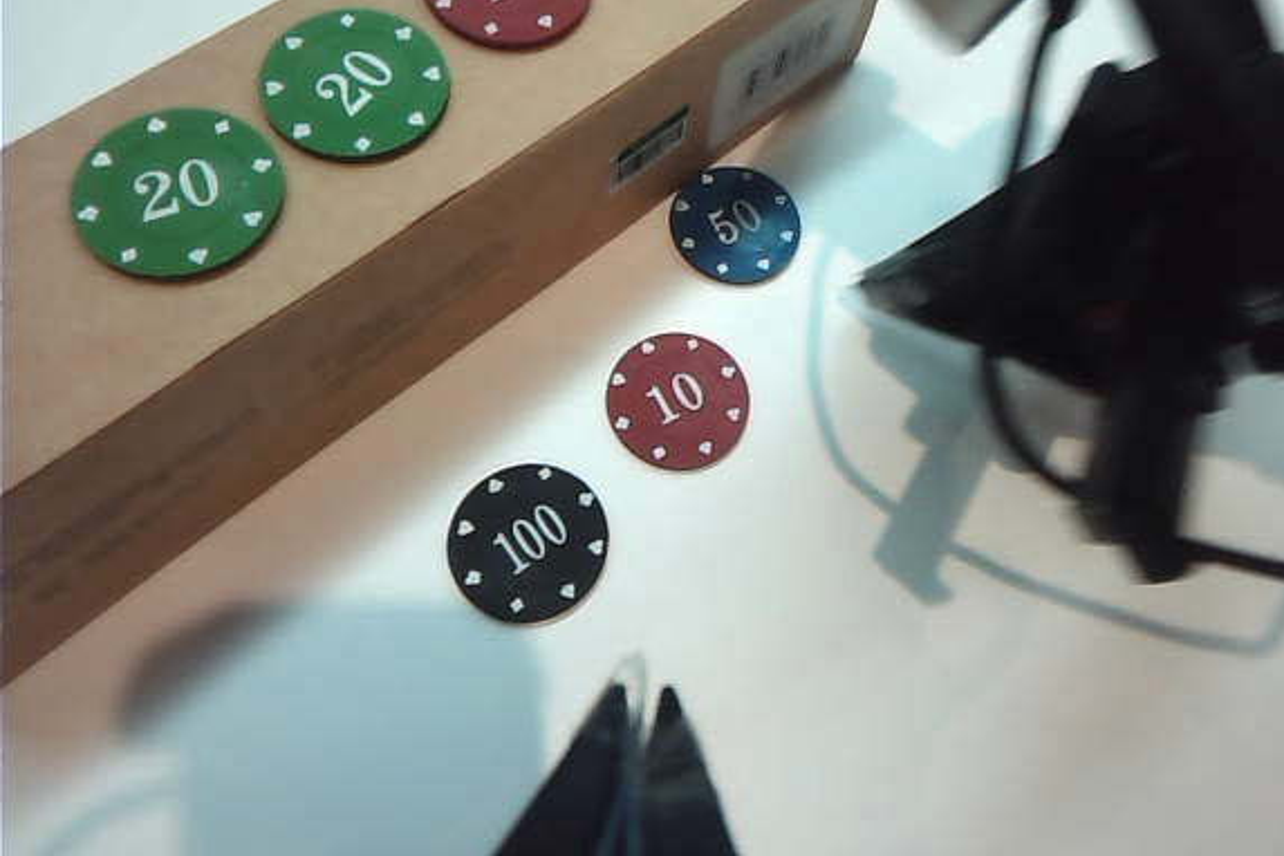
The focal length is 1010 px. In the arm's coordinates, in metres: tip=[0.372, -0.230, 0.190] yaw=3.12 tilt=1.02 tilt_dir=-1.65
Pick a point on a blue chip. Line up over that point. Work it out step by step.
Blue chip: at (733, 222)
Where the gripper would land: (622, 822)
Offset right in the picture ~ 0.021 m
Offset up in the picture ~ 0.155 m
Picture right, in the arm's axes = (cos(yaw), sin(yaw)) = (cos(3.12), sin(3.12)) = (-1.000, 0.022)
Picture up, in the arm's axes = (-sin(yaw), cos(yaw)) = (-0.022, -1.000)
Move = offset right * picture right + offset up * picture up = 0.021 * (-1.000, 0.022) + 0.155 * (-0.022, -1.000) = (-0.024, -0.155) m
New position = tip + move = (0.372, -0.230) + (-0.024, -0.155) = (0.348, -0.385) m
Length of the move = sqrt((-0.024)**2 + (-0.155)**2) = 0.157 m
Lined up before moving (within 0.02 m)? 0.157 >= 0.02, so no
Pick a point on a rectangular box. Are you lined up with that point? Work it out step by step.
Rectangular box: at (162, 402)
Where the gripper would land: (622, 822)
Offset right in the picture ~ -0.090 m
Offset up in the picture ~ 0.064 m
Picture right, in the arm's axes = (cos(yaw), sin(yaw)) = (cos(3.12), sin(3.12)) = (-1.000, 0.022)
Picture up, in the arm's axes = (-sin(yaw), cos(yaw)) = (-0.022, -1.000)
Move = offset right * picture right + offset up * picture up = -0.090 * (-1.000, 0.022) + 0.064 * (-0.022, -1.000) = (0.089, -0.066) m
New position = tip + move = (0.372, -0.230) + (0.089, -0.066) = (0.461, -0.296) m
Length of the move = sqrt(0.089**2 + (-0.066)**2) = 0.111 m
Lined up (within 0.02 m)? 0.111 >= 0.02, so no
